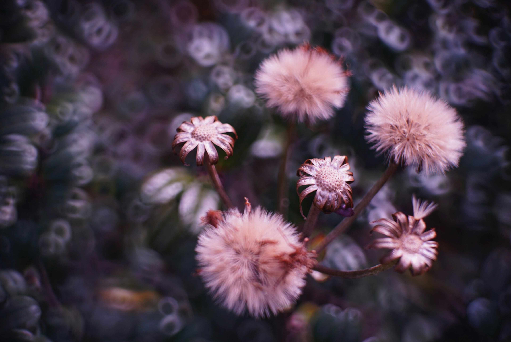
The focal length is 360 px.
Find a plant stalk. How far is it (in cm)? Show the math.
Location: (283, 174)
Edge pixels: (281, 213), (290, 121)
Size in the image = √((290 − 281)² + (213 − 121)²) = 92 px
True size ≈ 2.4 cm
Depth = focal length × true size / size in the image = 360 × 2.4 / 92 = 9.4 cm
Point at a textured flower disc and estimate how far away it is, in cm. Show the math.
Location: (204, 138)
Edge pixels: (173, 140), (237, 137)
Size in the image = √((237 − 173)² + (140 − 137)²) = 64 px
True size ≈ 1.4 cm
Depth = focal length × true size / size in the image = 360 × 1.4 / 64 = 7.9 cm
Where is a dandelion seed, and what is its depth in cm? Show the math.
Location: (254, 262)
Edge pixels: (200, 235), (303, 285)
Size in the image = √((303 − 200)² + (285 − 235)²) = 114 px
True size ≈ 2.2 cm
Depth = focal length × true size / size in the image = 360 × 2.2 / 114 = 6.9 cm
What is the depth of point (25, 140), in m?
0.106
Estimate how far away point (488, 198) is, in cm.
11.0
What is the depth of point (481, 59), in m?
0.117
